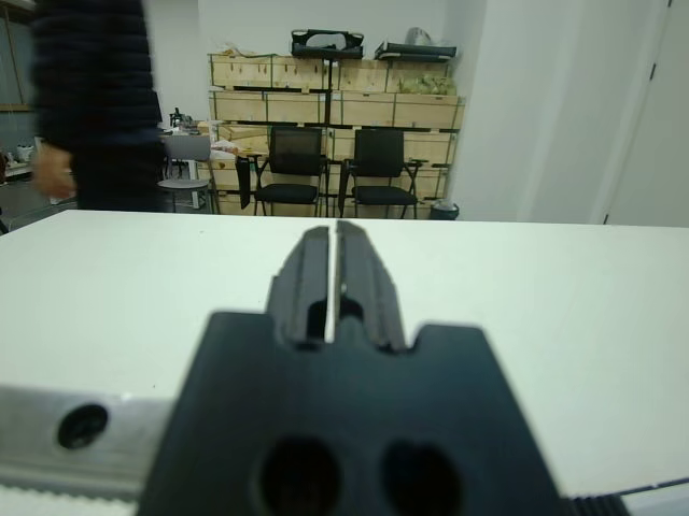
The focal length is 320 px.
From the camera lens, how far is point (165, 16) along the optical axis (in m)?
3.118

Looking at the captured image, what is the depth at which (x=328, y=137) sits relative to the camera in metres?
2.239

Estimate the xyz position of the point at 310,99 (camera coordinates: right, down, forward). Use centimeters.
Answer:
(-10.5, -112.9, 223.5)

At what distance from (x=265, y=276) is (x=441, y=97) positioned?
2080 millimetres

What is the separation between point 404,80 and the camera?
220.8 cm

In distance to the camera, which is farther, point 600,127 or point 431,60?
point 431,60

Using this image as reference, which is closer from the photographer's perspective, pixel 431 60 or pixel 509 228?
pixel 509 228

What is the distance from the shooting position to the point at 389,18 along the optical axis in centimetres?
244.7

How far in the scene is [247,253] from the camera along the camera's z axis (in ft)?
1.541

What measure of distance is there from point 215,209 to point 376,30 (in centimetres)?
188.5

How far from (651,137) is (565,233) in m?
1.587

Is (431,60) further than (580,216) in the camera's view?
Yes

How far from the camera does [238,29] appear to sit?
2.559 meters

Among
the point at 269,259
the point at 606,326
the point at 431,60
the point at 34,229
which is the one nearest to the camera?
the point at 606,326

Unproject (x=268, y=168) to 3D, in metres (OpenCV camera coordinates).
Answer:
(-0.387, -0.621, 2.159)

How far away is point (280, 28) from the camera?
253.8cm

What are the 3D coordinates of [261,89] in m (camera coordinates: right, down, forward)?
(-0.458, -1.209, 2.259)

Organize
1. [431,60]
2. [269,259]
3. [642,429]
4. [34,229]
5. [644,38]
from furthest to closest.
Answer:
[431,60] → [644,38] → [34,229] → [269,259] → [642,429]

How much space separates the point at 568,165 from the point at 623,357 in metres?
2.005

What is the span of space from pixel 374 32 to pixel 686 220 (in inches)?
91.41

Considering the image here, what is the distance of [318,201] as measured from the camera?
6.918 feet

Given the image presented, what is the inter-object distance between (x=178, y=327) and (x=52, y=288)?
0.601 ft

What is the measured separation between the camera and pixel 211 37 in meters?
2.590
